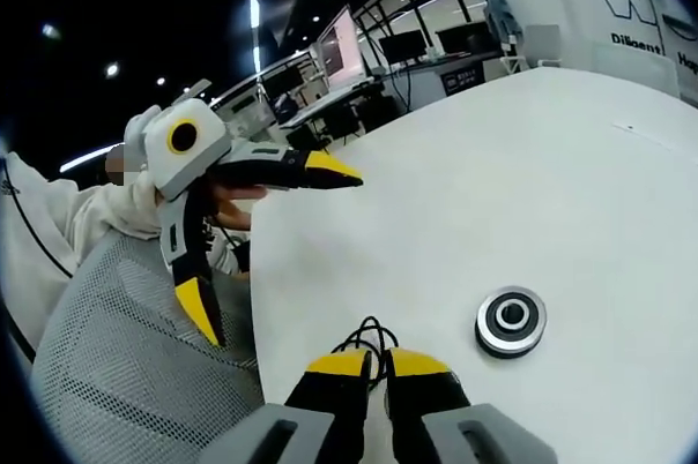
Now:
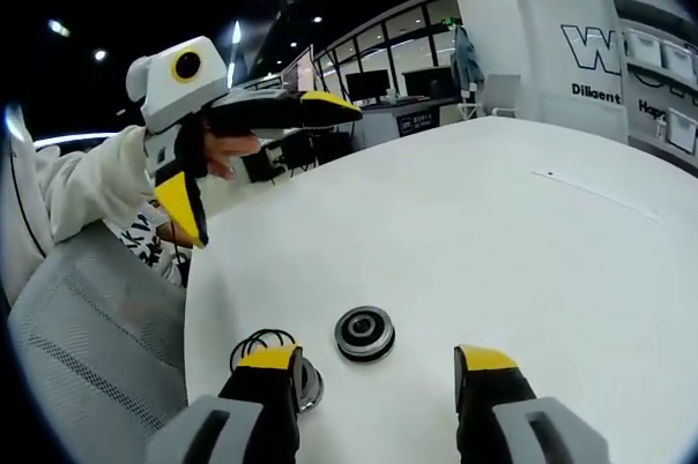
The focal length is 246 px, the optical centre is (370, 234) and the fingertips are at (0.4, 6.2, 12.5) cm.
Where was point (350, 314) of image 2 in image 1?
[498, 299]
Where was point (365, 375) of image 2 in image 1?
[507, 374]
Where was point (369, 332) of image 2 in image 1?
[522, 323]
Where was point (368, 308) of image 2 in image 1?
[513, 290]
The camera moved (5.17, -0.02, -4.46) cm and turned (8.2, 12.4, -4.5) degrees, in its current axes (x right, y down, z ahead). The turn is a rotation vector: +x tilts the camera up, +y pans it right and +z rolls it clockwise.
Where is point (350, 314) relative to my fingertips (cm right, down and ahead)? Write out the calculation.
Same point in image 1: (498, 299)
Lens distortion: too large to triangulate
Depth: about 17.4 cm
Right of the camera: about -1.5 cm
Down from the camera: about 5.9 cm
Offset = (right, down, depth) - fingertips = (-1.5, 5.9, 17.4) - (0.4, 6.2, 12.5) = (-1.9, -0.3, 4.9) cm
Between the fingers? no
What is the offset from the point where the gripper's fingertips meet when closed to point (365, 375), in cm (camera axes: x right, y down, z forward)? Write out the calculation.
Same point in image 1: (507, 374)
Lens distortion: too large to triangulate
Depth: about 14.7 cm
Right of the camera: about -0.4 cm
Down from the camera: about 9.6 cm
Offset = (right, down, depth) - fingertips = (-0.4, 9.6, 14.7) - (0.4, 6.2, 12.5) = (-0.8, 3.4, 2.2) cm
Between the fingers? no
